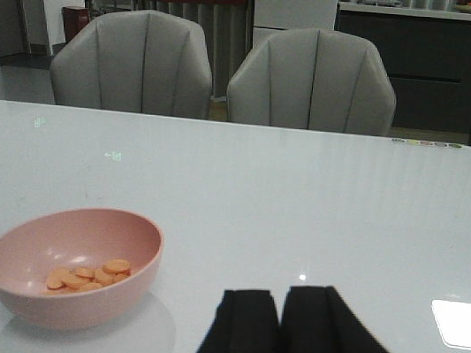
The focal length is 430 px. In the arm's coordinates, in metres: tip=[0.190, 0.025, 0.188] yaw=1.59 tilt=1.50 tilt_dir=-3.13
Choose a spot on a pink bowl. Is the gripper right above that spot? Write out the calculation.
Pink bowl: pixel (76, 238)
Going straight down, the gripper lands at: (280, 321)
Offset right in the picture ≈ -0.183 m
Offset up in the picture ≈ 0.265 m
Picture right, in the arm's axes = (cos(yaw), sin(yaw)) = (cos(1.59), sin(1.59)) = (-0.019, 1.000)
Picture up, in the arm's axes = (-sin(yaw), cos(yaw)) = (-1.000, -0.019)
Move = offset right × picture right + offset up × picture up = -0.183 × (-0.019, 1.000) + 0.265 × (-1.000, -0.019) = (-0.262, -0.188) m
Goal = tip + move = (0.190, 0.025) + (-0.262, -0.188) = (-0.072, -0.163) m
Length of the move = √((-0.262)² + (-0.188)²) = 0.322 m
Lined up (within 0.02 m)? 0.322 ≥ 0.02, so no
